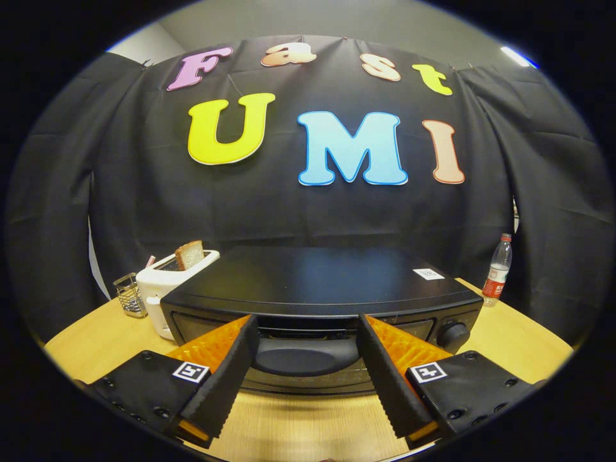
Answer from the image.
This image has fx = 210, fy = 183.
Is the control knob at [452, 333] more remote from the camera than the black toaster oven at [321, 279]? no
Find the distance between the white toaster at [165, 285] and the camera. roughly 24.4 centimetres
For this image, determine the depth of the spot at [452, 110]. roughly 54.7 centimetres
